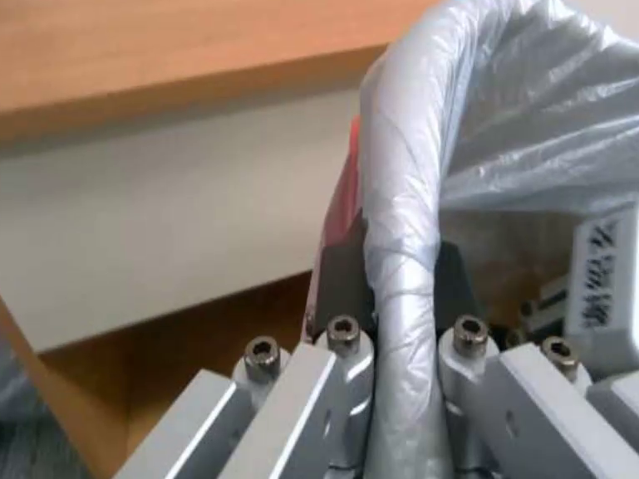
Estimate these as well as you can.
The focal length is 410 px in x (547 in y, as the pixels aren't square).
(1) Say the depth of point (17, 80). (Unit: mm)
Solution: Roughly 269 mm.
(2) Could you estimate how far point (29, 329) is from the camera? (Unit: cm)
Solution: That's 32.8 cm.
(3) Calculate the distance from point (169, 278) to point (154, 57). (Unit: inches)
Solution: Approximately 5.2 in.
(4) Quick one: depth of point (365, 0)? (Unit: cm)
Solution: 33.0 cm from the camera.
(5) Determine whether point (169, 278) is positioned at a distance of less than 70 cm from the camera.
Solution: yep
